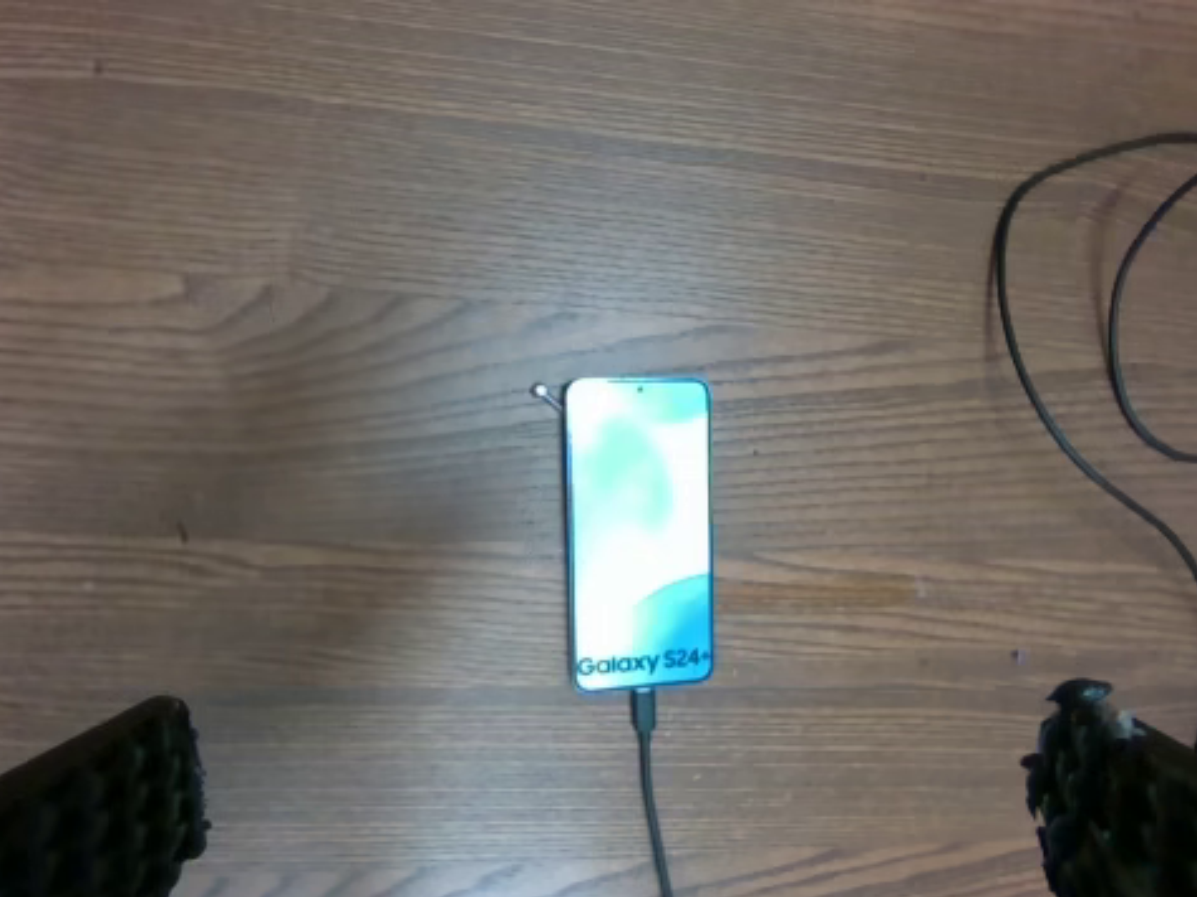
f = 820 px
gripper opening for the phone: 7 centimeters
the phone longest dimension: 16 centimeters
the phone depth estimate: 41 centimeters
